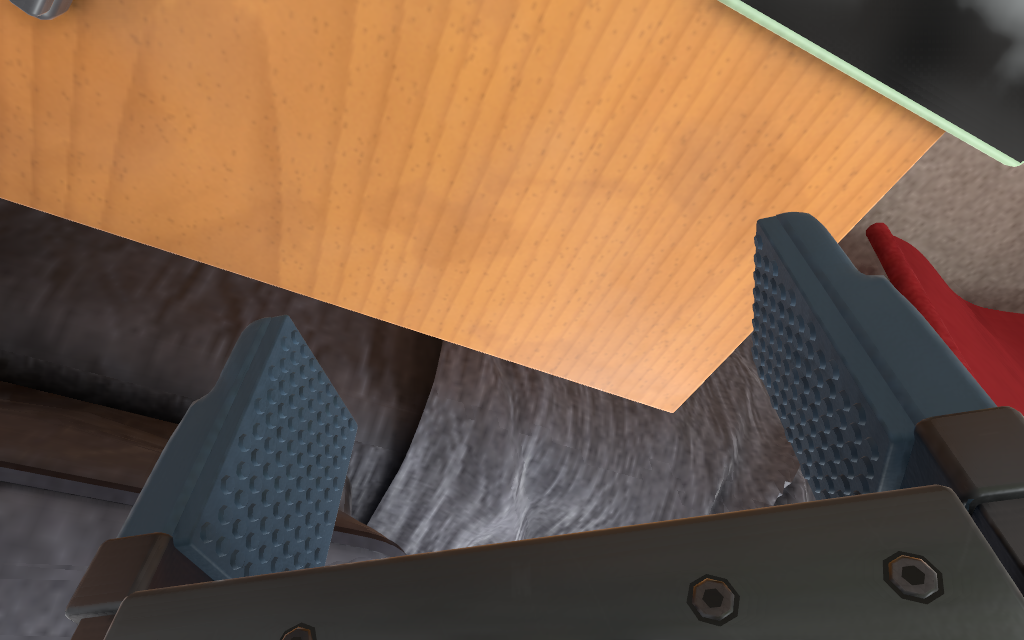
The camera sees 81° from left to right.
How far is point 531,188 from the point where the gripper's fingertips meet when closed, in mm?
100

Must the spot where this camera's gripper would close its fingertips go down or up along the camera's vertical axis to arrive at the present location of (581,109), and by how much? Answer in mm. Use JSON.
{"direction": "up", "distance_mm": 73}

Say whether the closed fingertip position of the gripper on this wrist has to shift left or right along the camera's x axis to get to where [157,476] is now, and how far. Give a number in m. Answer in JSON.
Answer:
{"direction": "left", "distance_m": 0.061}

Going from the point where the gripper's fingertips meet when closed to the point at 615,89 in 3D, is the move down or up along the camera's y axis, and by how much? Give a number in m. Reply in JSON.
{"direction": "up", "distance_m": 0.078}

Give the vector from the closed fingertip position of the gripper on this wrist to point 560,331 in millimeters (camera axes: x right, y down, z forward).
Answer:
(18, 1, 131)

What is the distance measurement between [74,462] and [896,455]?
28.1 centimetres

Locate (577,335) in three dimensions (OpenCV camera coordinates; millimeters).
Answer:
(29, 7, 264)

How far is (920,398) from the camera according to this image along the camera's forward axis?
0.07m

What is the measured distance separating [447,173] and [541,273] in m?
0.06

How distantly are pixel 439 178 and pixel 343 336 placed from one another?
205 millimetres

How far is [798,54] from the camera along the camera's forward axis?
188 mm

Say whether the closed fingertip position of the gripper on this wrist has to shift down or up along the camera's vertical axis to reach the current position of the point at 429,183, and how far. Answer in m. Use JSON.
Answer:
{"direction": "up", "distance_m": 0.052}

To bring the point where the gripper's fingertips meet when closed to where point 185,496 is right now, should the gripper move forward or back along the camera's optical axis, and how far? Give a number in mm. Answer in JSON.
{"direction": "back", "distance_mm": 39}

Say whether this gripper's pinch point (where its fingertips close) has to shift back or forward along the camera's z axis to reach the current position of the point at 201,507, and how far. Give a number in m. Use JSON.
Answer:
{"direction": "back", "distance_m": 0.040}

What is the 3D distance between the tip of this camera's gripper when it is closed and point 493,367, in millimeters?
234

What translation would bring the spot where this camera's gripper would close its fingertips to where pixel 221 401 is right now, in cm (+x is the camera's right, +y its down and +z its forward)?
(-5.6, 1.1, -2.4)

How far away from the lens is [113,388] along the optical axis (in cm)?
33.2

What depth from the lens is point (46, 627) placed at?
22.3 cm

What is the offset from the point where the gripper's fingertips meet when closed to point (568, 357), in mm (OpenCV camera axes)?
(22, 14, 142)

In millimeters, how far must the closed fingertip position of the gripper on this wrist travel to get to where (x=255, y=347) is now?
56
